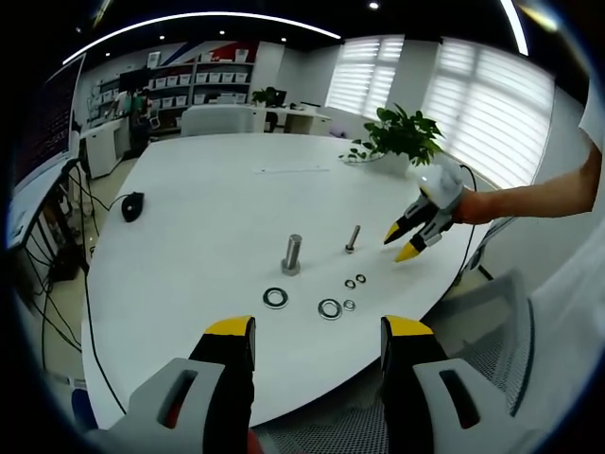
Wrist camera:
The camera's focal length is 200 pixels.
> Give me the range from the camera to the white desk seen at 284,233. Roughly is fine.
0.40 meters.
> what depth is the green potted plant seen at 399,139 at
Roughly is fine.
0.83 meters.
